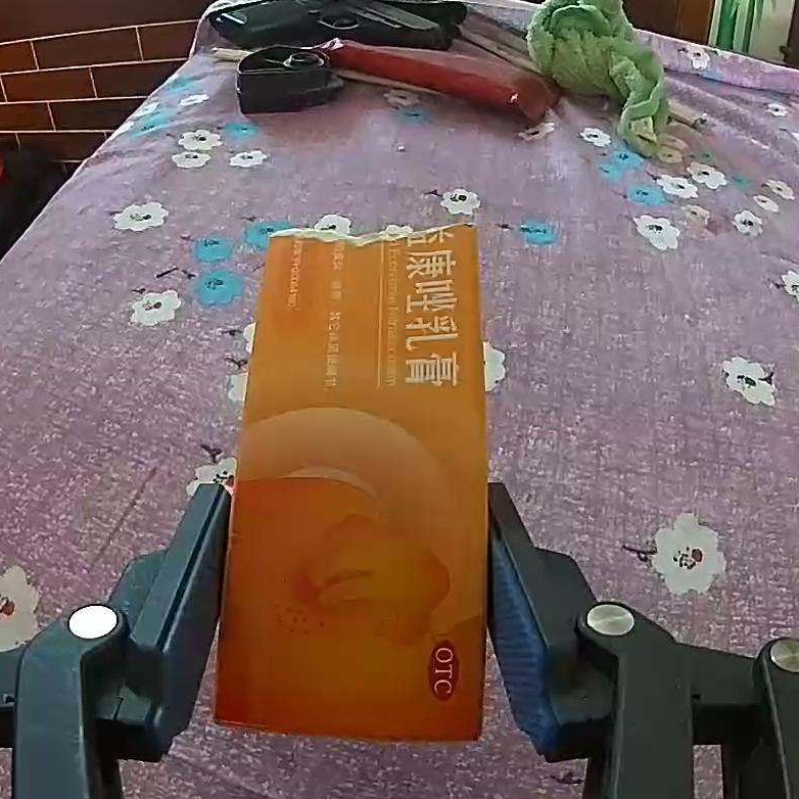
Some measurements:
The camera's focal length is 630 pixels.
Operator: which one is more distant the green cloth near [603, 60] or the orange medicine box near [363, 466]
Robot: That's the green cloth.
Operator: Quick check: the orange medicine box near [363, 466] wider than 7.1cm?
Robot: No.
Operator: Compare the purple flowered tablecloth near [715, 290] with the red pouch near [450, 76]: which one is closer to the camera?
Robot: I'd say the purple flowered tablecloth.
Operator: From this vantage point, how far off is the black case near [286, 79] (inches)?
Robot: About 14.3in.
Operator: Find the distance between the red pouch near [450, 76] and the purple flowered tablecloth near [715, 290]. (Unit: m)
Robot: approx 0.211m
